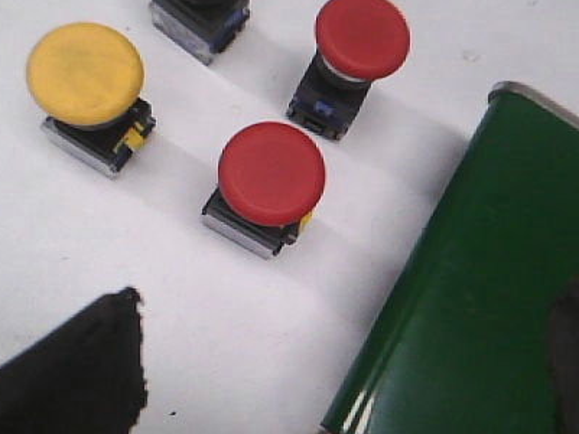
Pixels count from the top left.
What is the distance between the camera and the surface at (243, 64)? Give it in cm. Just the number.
33.6
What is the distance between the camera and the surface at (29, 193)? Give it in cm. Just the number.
30.7
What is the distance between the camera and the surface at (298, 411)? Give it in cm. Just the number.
30.2
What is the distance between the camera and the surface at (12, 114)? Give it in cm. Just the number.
31.4
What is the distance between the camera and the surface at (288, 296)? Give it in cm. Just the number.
31.2
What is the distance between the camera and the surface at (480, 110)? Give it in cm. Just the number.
35.0
